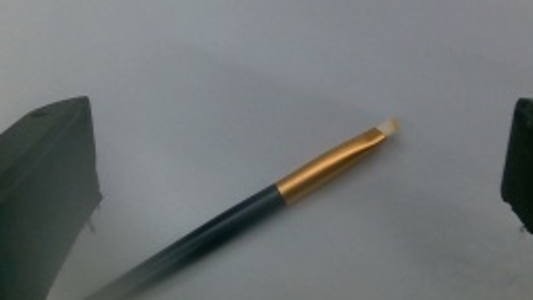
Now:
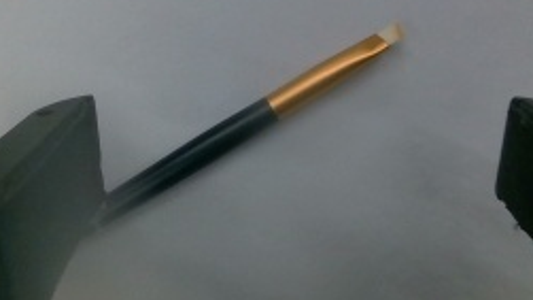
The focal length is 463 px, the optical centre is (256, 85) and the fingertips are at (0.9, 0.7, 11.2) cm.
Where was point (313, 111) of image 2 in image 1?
[319, 198]
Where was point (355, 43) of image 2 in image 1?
[356, 136]
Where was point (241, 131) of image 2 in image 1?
[250, 214]
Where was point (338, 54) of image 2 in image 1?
[341, 145]
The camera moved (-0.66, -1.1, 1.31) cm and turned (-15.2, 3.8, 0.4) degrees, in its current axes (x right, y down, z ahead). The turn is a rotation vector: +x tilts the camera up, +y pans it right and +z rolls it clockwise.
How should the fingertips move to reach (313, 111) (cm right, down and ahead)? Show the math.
Same point in image 1: (319, 198)
Lens distortion: small
Without the rotation = (319, 198) rotated by (15.2, -3.8, -0.4) degrees = (287, 72)
Shift in y = 72 − 111 = -39 px
Pixels from centre = 72 − 85 = -13 px
Depth = (focal length × move down − pixels from centre × move ahead) / shift = (463 × (-1.1) − (-13) × 1.31) / (-39) = (-509.3 − (-17.03)) / (-39) = -492.27 / (-39) = 12.6 cm
Right of the camera = (x − centre x) × depth / focal length = (313 − 256) × 12.6 / 463 = 1.6 cm
Down from the camera = (y − centre y) × depth / focal length = (111 − 85) × 12.6 / 463 = 0.7 cm
From the fingertips = (right, down, depth) − fingertips = (1.6, 0.7, 12.6) − (0.9, 0.7, 11.2) = (0.7, 0.0, 1.4) cm
If I closed now, would that point be between the fingertips? maybe
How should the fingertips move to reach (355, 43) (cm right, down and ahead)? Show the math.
Same point in image 1: (356, 136)
Lens distortion: small
Without the rotation = (356, 136) rotated by (15.2, -3.8, -0.4) degrees = (325, 12)
Shift in y = 12 − 43 = -31 px
Pixels from centre = 12 − 85 = -73 px
Depth = (focal length × move down − pixels from centre × move ahead) / shift = (463 × (-1.1) − (-73) × 1.31) / (-31) = (-509.3 − (-95.63)) / (-31) = -413.67 / (-31) = 13.3 cm
Right of the camera = (x − centre x) × depth / focal length = (355 − 256) × 13.3 / 463 = 2.8 cm
Down from the camera = (y − centre y) × depth / focal length = (43 − 85) × 13.3 / 463 = -1.2 cm
From the fingertips = (right, down, depth) − fingertips = (2.8, -1.2, 13.3) − (0.9, 0.7, 11.2) = (1.9, -1.9, 2.1) cm
If I closed now, would that point be between the fingertips? no
